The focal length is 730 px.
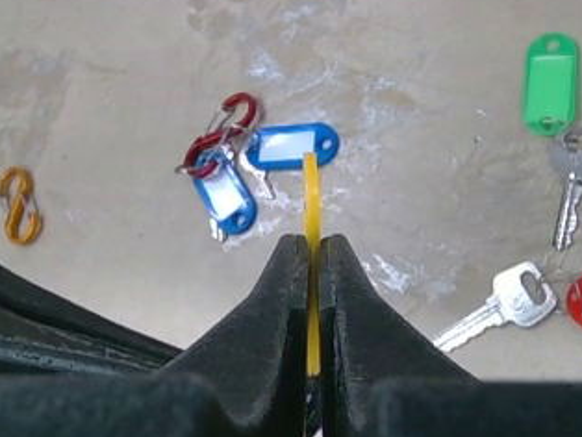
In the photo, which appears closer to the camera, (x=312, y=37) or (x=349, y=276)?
(x=349, y=276)

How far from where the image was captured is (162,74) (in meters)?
0.413

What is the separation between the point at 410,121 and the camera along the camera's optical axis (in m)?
0.335

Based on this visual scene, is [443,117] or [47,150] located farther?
[47,150]

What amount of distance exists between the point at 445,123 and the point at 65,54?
25.3cm

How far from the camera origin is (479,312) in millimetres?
299

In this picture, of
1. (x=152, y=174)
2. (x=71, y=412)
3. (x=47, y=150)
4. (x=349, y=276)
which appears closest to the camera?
(x=71, y=412)

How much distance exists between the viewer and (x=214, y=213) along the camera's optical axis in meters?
0.368

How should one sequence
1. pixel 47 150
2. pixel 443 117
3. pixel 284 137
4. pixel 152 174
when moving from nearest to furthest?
1. pixel 443 117
2. pixel 284 137
3. pixel 152 174
4. pixel 47 150

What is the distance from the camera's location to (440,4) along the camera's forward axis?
0.344 metres

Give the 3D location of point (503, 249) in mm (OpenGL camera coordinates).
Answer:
(89, -12, -301)

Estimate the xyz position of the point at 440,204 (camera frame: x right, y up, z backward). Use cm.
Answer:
(6.6, 0.6, -31.9)

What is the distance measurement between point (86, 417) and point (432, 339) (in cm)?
28.2

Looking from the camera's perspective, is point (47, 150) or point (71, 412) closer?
point (71, 412)

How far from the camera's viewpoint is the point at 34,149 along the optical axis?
44.3cm

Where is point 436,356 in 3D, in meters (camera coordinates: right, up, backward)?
(0.017, -0.016, -0.086)

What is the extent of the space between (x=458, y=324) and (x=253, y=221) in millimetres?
113

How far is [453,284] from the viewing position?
307 millimetres

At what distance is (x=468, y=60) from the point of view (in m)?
0.330

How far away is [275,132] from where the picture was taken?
36.4 centimetres

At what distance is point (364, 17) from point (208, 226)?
0.132m

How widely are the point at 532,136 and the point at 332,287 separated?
22.3 cm

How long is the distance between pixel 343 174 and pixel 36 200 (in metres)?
0.195
